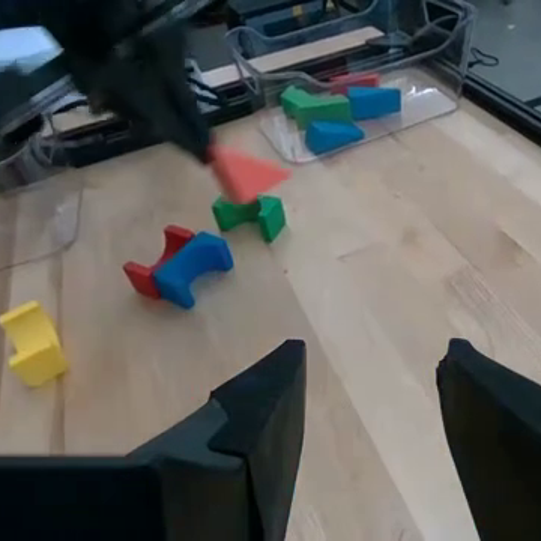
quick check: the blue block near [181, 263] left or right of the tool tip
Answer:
left
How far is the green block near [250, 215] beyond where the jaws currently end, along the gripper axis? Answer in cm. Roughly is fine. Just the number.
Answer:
36
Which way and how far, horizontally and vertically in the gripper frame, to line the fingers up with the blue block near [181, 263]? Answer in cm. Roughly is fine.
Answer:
14 left, 8 down
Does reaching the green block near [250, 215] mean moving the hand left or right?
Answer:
left
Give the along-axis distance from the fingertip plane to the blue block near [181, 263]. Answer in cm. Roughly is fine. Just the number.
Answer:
28
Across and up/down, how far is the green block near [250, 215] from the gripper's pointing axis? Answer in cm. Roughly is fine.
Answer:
9 left, 6 down
